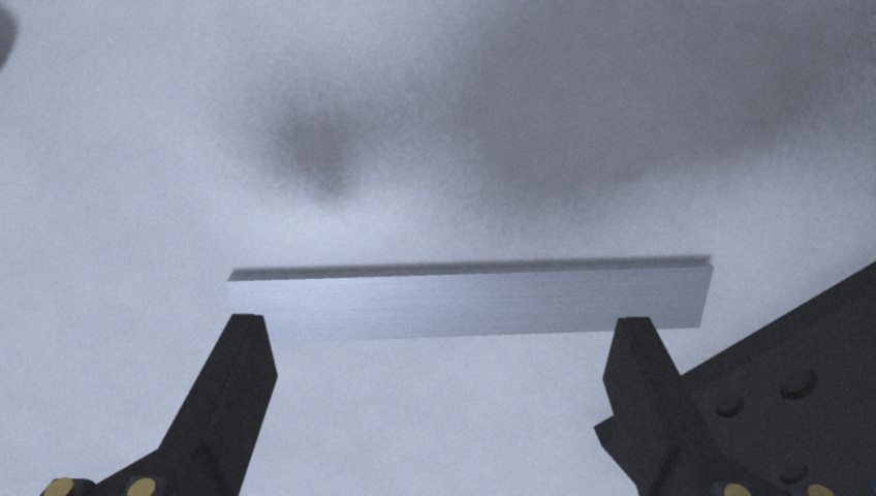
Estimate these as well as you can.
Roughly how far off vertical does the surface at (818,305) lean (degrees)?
0°
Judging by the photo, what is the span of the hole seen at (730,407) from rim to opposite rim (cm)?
1.3 cm
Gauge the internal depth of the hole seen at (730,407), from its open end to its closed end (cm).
0.4 cm
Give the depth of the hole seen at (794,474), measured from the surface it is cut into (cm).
0.3 cm
